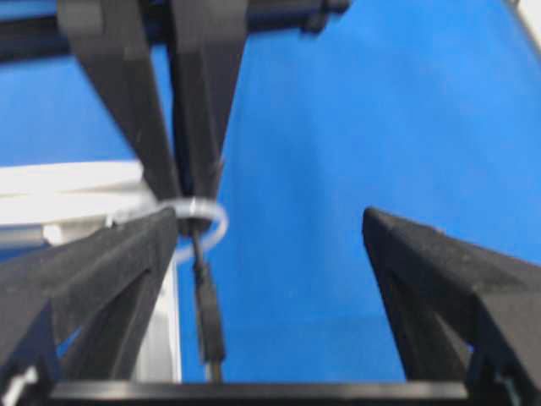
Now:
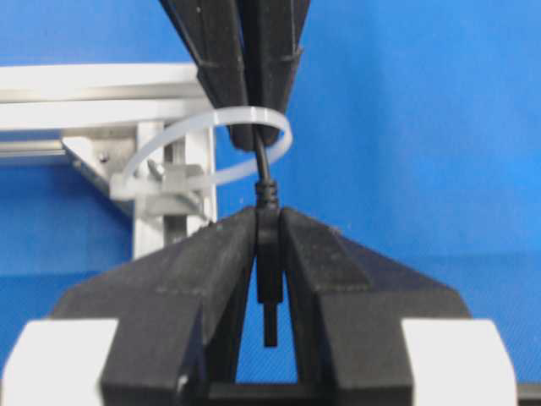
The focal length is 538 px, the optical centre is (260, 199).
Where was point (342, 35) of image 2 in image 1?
[282, 132]
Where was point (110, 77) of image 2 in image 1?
[81, 178]
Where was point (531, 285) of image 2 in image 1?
hidden
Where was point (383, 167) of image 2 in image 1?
[315, 244]
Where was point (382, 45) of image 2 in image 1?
[316, 138]
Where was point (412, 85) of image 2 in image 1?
[341, 172]
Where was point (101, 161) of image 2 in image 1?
hidden
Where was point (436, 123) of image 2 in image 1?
[361, 204]
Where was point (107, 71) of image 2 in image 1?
[79, 173]
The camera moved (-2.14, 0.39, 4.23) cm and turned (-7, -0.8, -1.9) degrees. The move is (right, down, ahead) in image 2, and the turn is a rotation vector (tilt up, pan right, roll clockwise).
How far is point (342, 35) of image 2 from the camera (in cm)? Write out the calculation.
Match in image 1: (282, 132)
Lens distortion: small
Corrected for the turn = (282, 132) rotated by (7, 0.8, 1.9) degrees = (294, 65)
Disparity in x = 294 - 342 = -48 px
Pixels from centre = 294 - 260 = 34 px
Depth = (focal length * move right - pixels from centre * move ahead) / disparity = (538 * (-2.14) - 34 * 4.23) / (-48) = (-1151.32 - 143.82) / (-48) = -1295.14 / (-48) = 27.0 cm
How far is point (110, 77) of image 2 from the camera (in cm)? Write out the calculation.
Match in image 1: (81, 178)
Lens distortion: small
Corrected for the turn = (81, 178) rotated by (7, 0.8, 1.9) degrees = (89, 106)
Disparity in y = 106 - 77 = 29 px
Pixels from centre = 106 - 199 = -93 px
Depth = (focal length * move down - pixels from centre * move ahead) / disparity = (538 * 0.39 - (-93) * 4.23) / 29 = (209.82 - (-393.39)) / 29 = 603.21 / 29 = 20.8 cm
